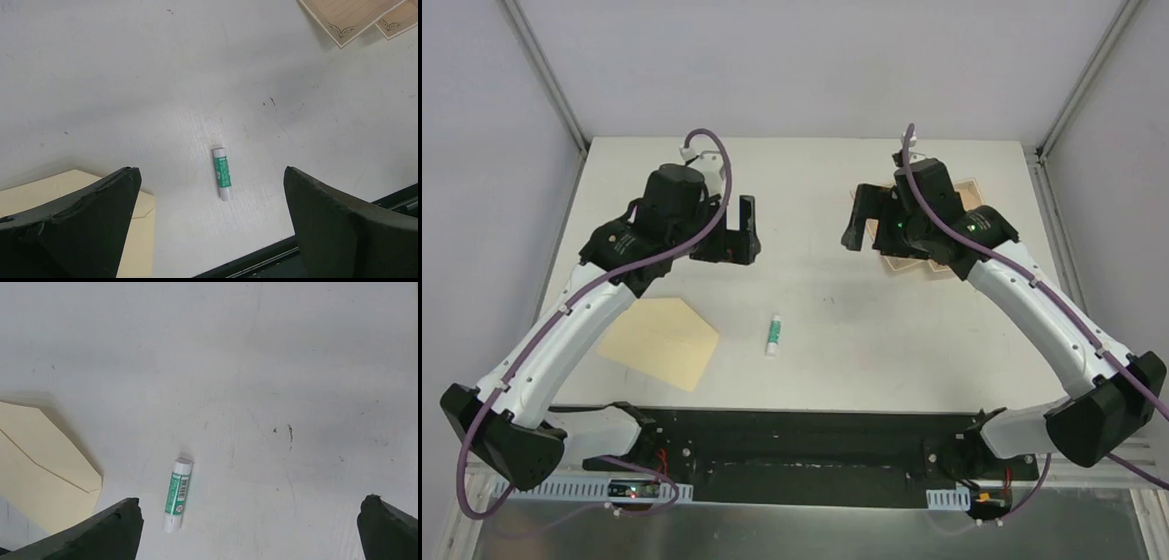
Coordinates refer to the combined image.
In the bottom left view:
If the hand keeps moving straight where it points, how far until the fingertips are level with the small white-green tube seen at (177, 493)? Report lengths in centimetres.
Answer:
14.9cm
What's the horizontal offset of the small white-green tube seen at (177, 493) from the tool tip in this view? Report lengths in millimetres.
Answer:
81mm left
